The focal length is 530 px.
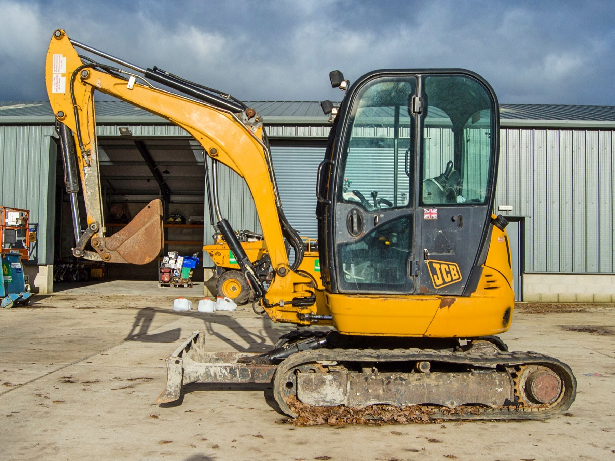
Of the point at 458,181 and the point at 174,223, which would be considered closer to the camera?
the point at 458,181

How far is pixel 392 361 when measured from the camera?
15.0ft

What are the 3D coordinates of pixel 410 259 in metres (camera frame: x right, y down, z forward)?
(0.86, 0.24, 4.48)

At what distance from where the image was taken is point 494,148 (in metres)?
4.57

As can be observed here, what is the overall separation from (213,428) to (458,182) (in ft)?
9.60

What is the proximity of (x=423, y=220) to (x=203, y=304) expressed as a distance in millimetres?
8922

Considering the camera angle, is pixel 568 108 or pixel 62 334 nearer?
pixel 62 334

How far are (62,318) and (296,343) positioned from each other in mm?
7649

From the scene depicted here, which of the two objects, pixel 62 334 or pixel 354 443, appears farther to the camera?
pixel 62 334

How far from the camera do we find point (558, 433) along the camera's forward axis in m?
4.36

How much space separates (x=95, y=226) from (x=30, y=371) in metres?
2.37

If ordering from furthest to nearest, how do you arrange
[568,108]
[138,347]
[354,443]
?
[568,108]
[138,347]
[354,443]

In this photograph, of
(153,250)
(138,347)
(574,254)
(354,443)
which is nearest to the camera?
(354,443)

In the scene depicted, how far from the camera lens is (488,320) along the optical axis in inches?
179

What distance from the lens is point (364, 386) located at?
4.53 meters

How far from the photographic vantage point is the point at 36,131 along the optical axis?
16243 millimetres

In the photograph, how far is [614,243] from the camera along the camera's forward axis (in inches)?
611

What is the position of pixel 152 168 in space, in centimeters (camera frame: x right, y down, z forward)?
(-652, -261, 2233)

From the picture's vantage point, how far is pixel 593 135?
15722 millimetres

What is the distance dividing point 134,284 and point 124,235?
55.7 ft

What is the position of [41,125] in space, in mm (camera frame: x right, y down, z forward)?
(-8194, -3222, 16276)

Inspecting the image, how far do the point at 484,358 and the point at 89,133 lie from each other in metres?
4.31

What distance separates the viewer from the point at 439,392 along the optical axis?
4.55 m
